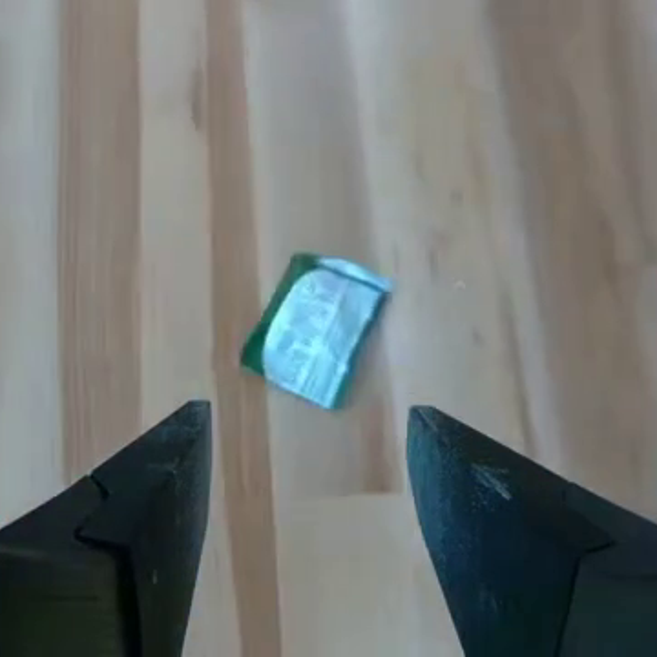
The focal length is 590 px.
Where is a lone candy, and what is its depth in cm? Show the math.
Pixel: (314, 329)
Edge pixels: (285, 391), (343, 260)
Size in pixels = sqrt((343 - 285)**2 + (391 - 260)**2) = 143 px
Physical size ~ 5.3 cm
Depth = focal length * physical size / size in pixels = 590 * 5.3 / 143 = 21.9 cm
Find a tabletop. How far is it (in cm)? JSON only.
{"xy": [553, 201], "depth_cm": 21.9}
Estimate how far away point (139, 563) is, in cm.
6.2
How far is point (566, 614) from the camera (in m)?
0.062
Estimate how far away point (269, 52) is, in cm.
24.2
